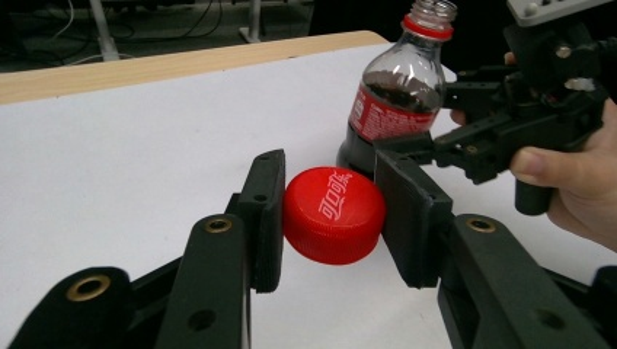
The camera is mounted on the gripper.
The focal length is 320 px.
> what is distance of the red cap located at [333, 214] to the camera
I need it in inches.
about 3.7 inches
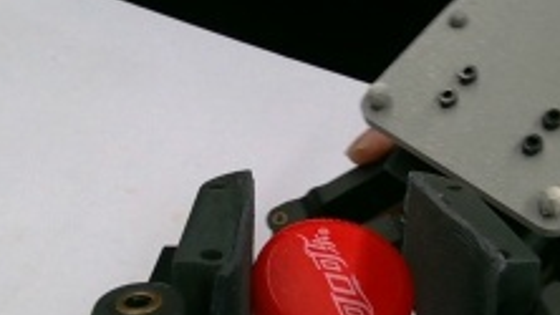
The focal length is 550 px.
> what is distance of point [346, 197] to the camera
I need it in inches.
about 7.4 inches
